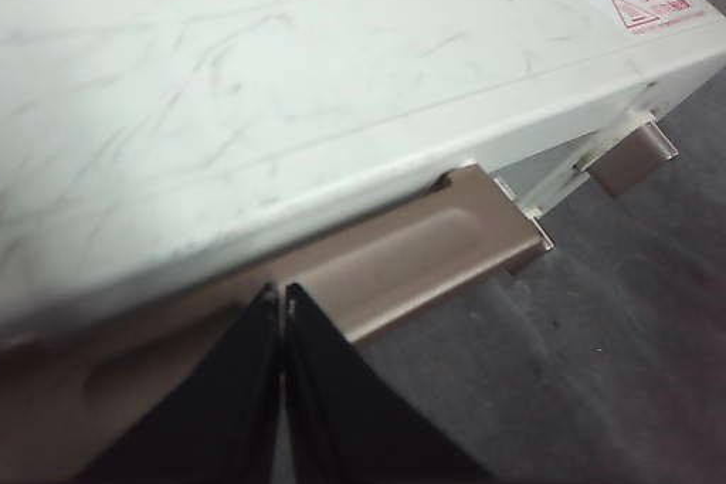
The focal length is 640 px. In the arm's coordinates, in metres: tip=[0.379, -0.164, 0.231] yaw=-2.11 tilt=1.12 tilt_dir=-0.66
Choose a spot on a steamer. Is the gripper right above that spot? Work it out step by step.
Steamer: at (175, 50)
Where the gripper would land: (288, 304)
Error right in the image: about -0.030 m
Error up in the image: about 0.056 m
Image right, in the arm's axes = (cos(yaw), sin(yaw)) = (cos(-2.11), sin(-2.11)) = (-0.513, -0.858)
Image up, in the arm's axes = (-sin(yaw), cos(yaw)) = (0.858, -0.513)
Move = error right * image right + error up * image up = -0.030 * (-0.513, -0.858) + 0.056 * (0.858, -0.513) = (0.063, -0.003) m
Goal = tip + move = (0.379, -0.164) + (0.063, -0.003) = (0.442, -0.167) m
Distance to move = sqrt(0.063^2 + (-0.003)^2) = 0.063 m
Lined up (within 0.02 m)? 0.063 >= 0.02, so no
